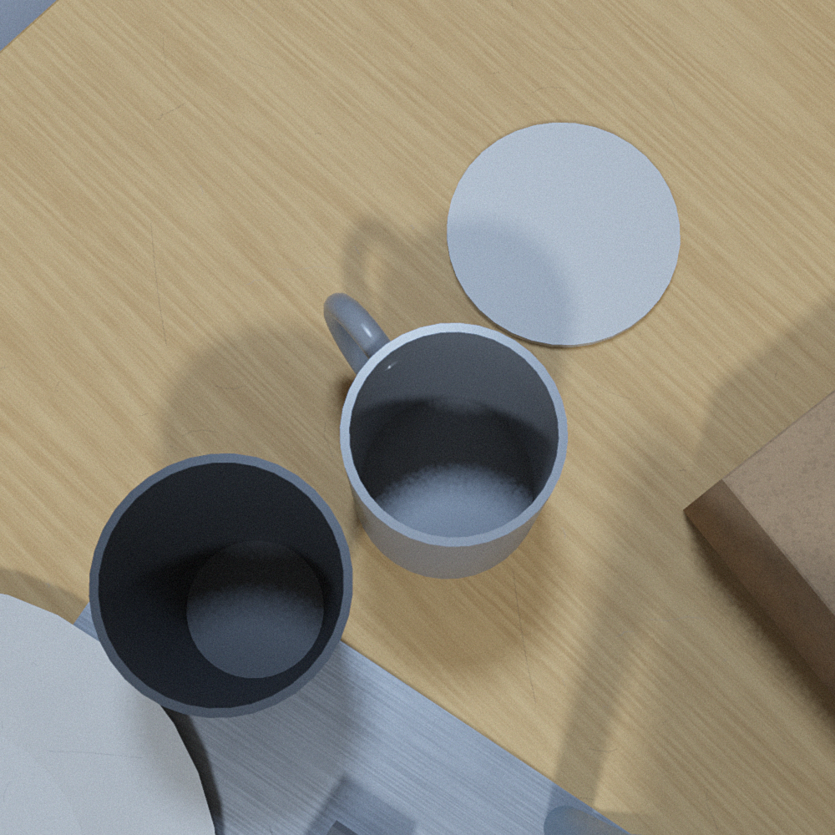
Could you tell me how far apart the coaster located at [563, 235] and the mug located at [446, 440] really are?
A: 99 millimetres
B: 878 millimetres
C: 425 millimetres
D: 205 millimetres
A
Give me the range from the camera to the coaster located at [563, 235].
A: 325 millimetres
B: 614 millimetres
B
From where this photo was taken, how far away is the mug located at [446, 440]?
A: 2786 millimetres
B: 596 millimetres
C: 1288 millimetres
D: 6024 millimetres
B
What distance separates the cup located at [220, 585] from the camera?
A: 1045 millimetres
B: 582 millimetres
B
